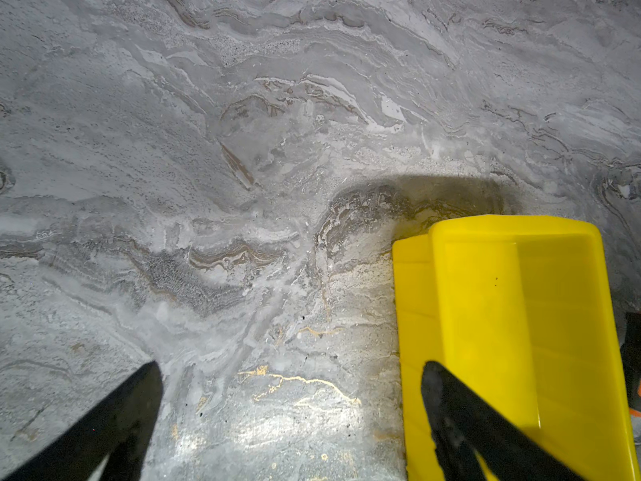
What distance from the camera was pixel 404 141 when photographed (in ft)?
1.017

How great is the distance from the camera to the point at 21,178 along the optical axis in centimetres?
20.0

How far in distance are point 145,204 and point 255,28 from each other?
0.669 ft

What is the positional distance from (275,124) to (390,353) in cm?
24.6

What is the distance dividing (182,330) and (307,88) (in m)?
0.254

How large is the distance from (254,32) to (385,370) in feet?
1.153

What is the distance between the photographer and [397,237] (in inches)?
11.69

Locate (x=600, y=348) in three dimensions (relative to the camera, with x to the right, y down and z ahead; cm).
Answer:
(25.0, 9.0, 27.3)

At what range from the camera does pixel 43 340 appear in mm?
197

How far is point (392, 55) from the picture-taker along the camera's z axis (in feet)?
1.036

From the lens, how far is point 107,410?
0.218 ft

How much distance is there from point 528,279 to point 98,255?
0.438 meters

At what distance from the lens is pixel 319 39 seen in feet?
0.952

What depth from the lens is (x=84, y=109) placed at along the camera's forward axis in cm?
21.8

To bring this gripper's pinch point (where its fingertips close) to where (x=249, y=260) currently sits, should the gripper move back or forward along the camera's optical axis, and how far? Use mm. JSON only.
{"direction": "forward", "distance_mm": 153}

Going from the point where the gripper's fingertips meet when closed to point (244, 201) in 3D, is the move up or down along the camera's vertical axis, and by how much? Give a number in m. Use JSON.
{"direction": "up", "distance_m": 0.082}

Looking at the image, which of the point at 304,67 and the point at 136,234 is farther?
the point at 304,67

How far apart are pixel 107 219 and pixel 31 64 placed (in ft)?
0.483

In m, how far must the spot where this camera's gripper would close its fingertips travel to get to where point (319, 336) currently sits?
0.172

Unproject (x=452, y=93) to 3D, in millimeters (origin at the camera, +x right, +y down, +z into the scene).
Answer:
(157, -166, 335)

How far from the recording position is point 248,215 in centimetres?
25.2

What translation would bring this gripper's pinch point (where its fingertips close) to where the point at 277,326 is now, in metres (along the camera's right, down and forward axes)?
(-0.031, 0.028, 0.156)

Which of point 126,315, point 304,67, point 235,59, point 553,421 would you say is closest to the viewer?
point 126,315

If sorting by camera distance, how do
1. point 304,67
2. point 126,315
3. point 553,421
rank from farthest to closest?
point 553,421 → point 304,67 → point 126,315

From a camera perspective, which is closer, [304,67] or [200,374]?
[200,374]

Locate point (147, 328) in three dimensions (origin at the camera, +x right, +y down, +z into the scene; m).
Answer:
(-0.149, 0.070, 0.220)

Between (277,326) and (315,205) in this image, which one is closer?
(277,326)
